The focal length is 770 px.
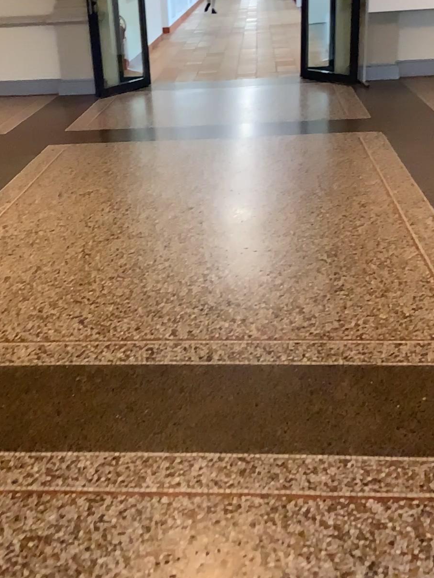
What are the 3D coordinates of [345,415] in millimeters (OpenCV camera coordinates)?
(412, 406, 2548)

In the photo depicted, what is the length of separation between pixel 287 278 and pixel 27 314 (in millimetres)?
1190

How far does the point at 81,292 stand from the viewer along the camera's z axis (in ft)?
11.5

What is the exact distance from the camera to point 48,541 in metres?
2.05

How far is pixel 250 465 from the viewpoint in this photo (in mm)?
2320

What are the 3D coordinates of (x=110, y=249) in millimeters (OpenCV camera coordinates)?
(-559, -208, 3998)

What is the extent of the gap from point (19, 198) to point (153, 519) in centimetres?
315

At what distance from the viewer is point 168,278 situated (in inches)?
143

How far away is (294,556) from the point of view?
1.99m

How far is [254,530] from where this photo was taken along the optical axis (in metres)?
2.08

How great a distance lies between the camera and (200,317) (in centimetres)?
323

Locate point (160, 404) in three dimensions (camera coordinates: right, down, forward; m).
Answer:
(-0.19, 0.39, 2.63)

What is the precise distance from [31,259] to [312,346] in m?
1.66

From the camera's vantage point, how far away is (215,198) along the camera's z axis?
4.66 m

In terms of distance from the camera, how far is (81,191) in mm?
4902
